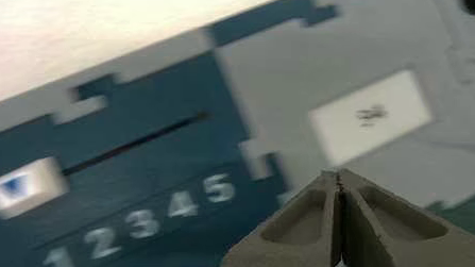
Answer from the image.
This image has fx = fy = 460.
- distance from camera to the white label @ (382, 112)? (in centimetres) Roughly is fine.
- 20 cm.
- What would the white label @ (382, 112) measure tip to tip? (in centimetres) Roughly is fine.
- 5 cm.
